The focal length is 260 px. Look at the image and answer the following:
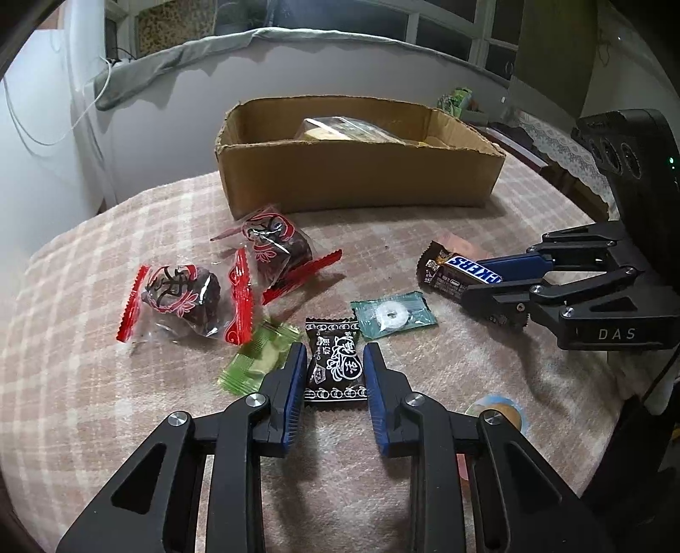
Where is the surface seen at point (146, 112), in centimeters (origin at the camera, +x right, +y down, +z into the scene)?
(-44.8, -40.4, 39.7)

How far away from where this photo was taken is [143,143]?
1.465 feet

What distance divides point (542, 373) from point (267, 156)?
0.760 feet

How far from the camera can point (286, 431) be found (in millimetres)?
70

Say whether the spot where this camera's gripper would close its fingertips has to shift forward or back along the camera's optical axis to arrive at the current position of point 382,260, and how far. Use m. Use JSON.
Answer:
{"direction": "forward", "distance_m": 0.048}

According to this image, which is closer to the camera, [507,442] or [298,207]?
[507,442]

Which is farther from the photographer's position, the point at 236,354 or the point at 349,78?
the point at 349,78

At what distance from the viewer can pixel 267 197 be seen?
0.185 metres

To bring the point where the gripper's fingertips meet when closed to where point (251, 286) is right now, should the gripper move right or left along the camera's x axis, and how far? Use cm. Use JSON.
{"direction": "left", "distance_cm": 4.4}

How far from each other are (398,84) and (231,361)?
88.4 centimetres

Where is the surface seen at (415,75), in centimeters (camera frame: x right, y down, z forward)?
(26.0, -67.9, 62.7)

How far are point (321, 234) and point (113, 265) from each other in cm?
17.8

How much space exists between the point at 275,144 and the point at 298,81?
57.8 cm

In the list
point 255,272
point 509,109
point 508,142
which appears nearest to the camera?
point 255,272

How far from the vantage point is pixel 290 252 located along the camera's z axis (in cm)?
13.8

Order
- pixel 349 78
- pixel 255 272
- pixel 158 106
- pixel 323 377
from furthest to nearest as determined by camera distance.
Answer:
1. pixel 349 78
2. pixel 158 106
3. pixel 255 272
4. pixel 323 377

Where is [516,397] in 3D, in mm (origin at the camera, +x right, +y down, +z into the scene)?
(105, 66, 114)

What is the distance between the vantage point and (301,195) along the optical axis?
0.191m

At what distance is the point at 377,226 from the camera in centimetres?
20.1

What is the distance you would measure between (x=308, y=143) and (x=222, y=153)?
59 millimetres

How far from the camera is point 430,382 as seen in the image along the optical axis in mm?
122

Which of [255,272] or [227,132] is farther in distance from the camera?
[227,132]

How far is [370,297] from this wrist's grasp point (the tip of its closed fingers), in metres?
0.044

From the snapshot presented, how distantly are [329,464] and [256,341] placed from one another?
71 millimetres

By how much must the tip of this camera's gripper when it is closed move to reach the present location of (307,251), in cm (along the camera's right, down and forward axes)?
(-1.5, -5.3, 1.6)

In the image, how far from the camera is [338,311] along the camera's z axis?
0.150 m

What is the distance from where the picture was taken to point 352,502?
0.083 m
